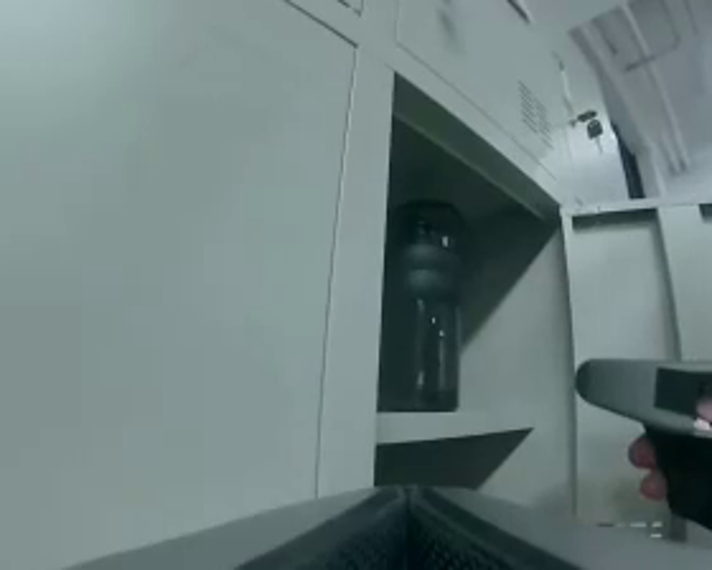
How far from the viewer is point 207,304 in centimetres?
13.6

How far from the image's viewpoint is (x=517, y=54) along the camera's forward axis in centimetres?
39.6

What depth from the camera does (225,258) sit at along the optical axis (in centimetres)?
14.4

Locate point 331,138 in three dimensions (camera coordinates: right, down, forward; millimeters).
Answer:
(-13, -74, 188)

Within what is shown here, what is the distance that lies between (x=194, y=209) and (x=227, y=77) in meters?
0.065

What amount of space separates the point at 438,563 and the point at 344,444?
79mm

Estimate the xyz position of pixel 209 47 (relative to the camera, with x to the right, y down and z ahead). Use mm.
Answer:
(-67, -105, 155)

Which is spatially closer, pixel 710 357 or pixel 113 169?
pixel 113 169

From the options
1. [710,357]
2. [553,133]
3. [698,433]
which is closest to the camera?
[698,433]

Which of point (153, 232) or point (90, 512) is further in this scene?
point (153, 232)

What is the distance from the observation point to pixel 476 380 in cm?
44.2

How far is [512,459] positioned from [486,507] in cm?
35.2

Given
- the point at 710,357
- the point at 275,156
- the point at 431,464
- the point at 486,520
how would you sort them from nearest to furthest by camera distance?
the point at 486,520 → the point at 275,156 → the point at 710,357 → the point at 431,464

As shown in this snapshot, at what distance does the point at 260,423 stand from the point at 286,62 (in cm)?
16.8

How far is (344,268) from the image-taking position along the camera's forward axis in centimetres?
17.7

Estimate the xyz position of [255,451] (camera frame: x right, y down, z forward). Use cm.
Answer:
(-3.8, 6.1, 13.5)

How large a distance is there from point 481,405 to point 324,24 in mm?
410

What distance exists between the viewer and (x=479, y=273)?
47.0 centimetres

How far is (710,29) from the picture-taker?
3.121 metres

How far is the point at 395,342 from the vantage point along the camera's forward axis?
326 millimetres

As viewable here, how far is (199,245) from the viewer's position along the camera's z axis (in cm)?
13.9

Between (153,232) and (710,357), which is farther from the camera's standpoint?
(710,357)

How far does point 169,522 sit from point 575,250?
412mm
